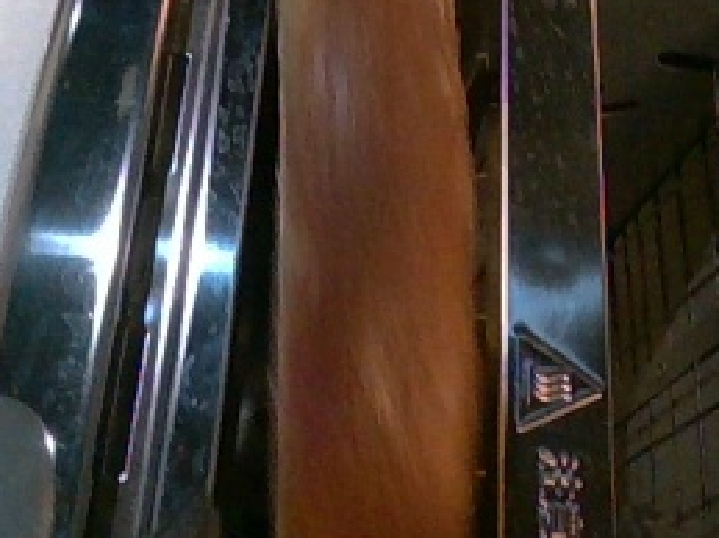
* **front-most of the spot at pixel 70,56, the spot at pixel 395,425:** the spot at pixel 395,425
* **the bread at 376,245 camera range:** 0.114 m
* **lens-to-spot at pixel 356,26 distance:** 0.123 m
